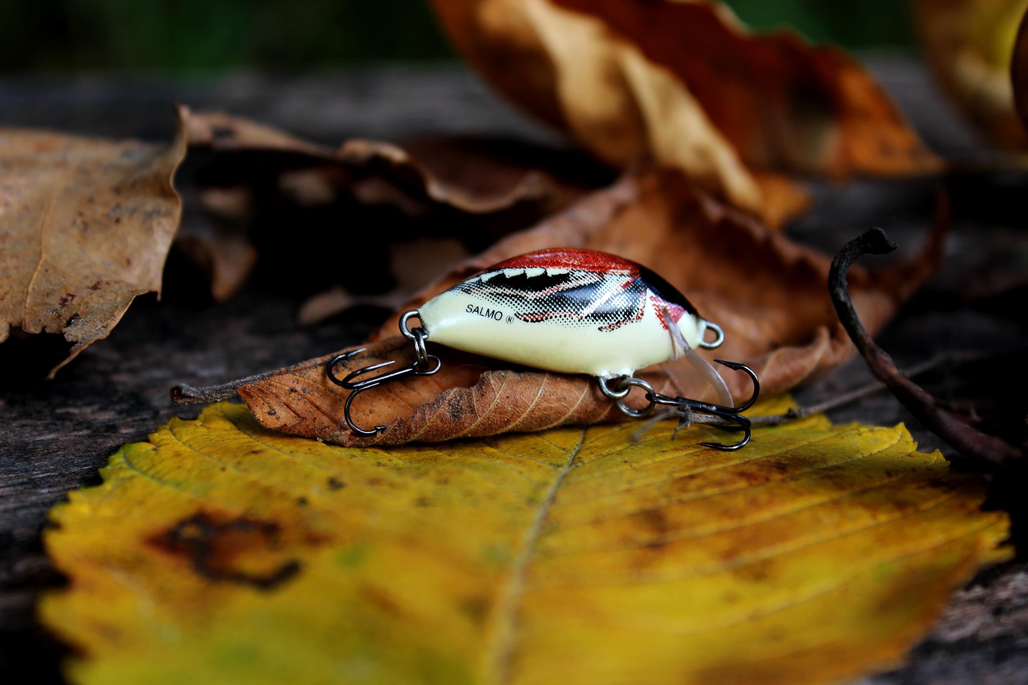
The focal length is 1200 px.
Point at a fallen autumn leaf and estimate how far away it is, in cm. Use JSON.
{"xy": [640, 233], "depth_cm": 17.2}
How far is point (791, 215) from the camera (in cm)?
21.9
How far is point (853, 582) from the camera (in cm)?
11.1
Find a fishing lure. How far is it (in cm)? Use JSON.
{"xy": [567, 329], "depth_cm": 14.2}
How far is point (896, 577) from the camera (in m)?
0.11
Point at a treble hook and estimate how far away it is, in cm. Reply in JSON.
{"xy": [687, 402], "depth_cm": 14.3}
